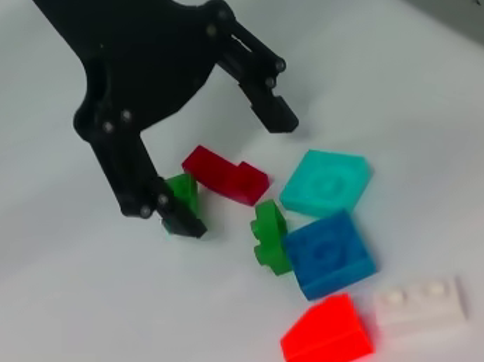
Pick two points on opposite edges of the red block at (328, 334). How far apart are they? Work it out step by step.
Real span ≈ 3.2 cm
Edge pixels: (285, 355), (360, 320)
Apparent span = √((360 − 285)² + (355 − 320)²) = 83 px
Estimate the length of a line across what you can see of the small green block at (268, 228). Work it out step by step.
Real span ≈ 3.3 cm
Edge pixels: (264, 202), (276, 274)
Apparent span = √((276 − 264)² + (274 − 202)²) = 73 px
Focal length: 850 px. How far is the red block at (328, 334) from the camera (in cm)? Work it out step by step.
Depth = focal length × real span / apparent span = 850 × 3.2 / 83 = 32.8 cm
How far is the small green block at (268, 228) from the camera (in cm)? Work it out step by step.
Depth = focal length × real span / apparent span = 850 × 3.3 / 73 = 38.4 cm
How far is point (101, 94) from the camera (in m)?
0.362
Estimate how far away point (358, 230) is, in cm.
37.7
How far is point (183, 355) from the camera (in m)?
0.372
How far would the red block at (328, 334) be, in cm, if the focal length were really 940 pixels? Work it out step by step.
Depth = focal length × real span / apparent span = 940 × 3.2 / 83 = 36.2 cm
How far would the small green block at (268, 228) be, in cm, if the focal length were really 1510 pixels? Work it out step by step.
Depth = focal length × real span / apparent span = 1510 × 3.3 / 73 = 68.3 cm
